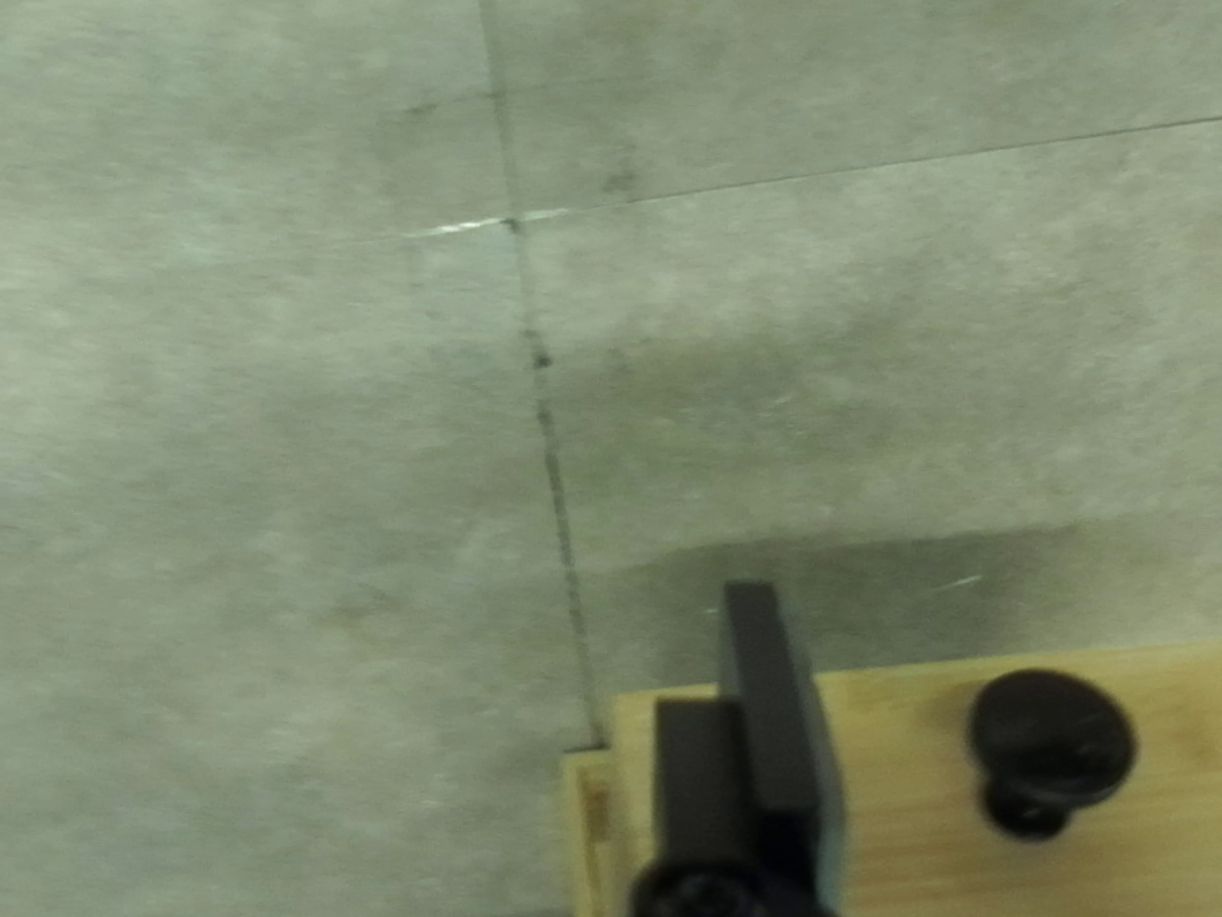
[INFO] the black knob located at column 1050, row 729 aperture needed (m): 0.029
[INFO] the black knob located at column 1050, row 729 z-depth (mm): 267
